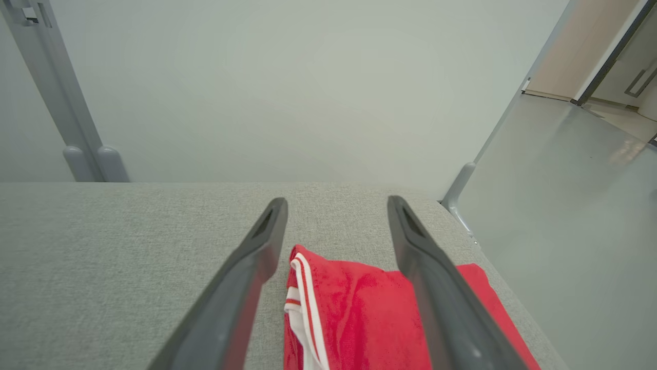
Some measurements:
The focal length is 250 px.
[request] Estimate the depth separation of point [81, 129] relative to point [134, 259]. Use m. Number only.
[reply] 0.279
[request] Please verify whether the lens is less than 0.29 meters from point [373, 179].
[reply] No.
[request] Determine whether point [47, 84] is positioned farther from the camera than point [167, 303].
[reply] Yes.
[request] Quick one: point [200, 175] or point [291, 56], which is farther out from the camera?
[reply] point [200, 175]
[request] Could you work out the distance between point [47, 84] and point [134, 259] (m)? Number only.
[reply] 0.470
